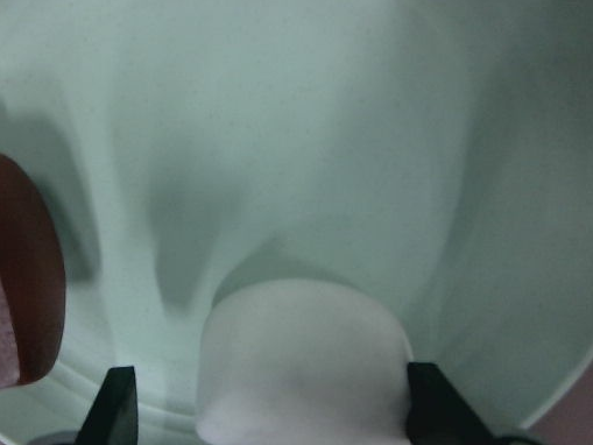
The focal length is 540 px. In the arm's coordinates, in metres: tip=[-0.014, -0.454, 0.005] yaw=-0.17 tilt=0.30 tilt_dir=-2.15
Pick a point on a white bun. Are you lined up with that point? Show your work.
White bun: pixel (298, 373)
Spot straight below the gripper: (267, 389)
Offset right in the picture ≈ 0.009 m
Offset up in the picture ≈ 0.021 m
Picture right, in the arm's axes = (cos(yaw), sin(yaw)) = (cos(-0.17), sin(-0.17)) = (0.986, -0.169)
Picture up, in the arm's axes = (-sin(yaw), cos(yaw)) = (0.169, 0.986)
Move = offset right * picture right + offset up * picture up = 0.009 * (0.986, -0.169) + 0.021 * (0.169, 0.986) = (0.012, 0.019) m
Goal = tip + move = (-0.014, -0.454) + (0.012, 0.019) = (-0.002, -0.435) m
Length of the move = sqrt(0.012^2 + 0.019^2) = 0.022 m
Lined up (within 0.02 m)? 0.022 >= 0.02, so no
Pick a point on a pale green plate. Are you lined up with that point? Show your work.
Pale green plate: pixel (258, 89)
Spot straight below the gripper: (267, 389)
Offset right in the picture ≈ -0.003 m
Offset up in the picture ≈ 0.087 m
Picture right, in the arm's axes = (cos(yaw), sin(yaw)) = (cos(-0.17), sin(-0.17)) = (0.986, -0.169)
Picture up, in the arm's axes = (-sin(yaw), cos(yaw)) = (0.169, 0.986)
Move = offset right * picture right + offset up * picture up = -0.003 * (0.986, -0.169) + 0.087 * (0.169, 0.986) = (0.012, 0.086) m
Goal = tip + move = (-0.014, -0.454) + (0.012, 0.086) = (-0.002, -0.368) m
Length of the move = sqrt(0.012^2 + 0.086^2) = 0.087 m
Lined up (within 0.02 m)? 0.087 >= 0.02, so no
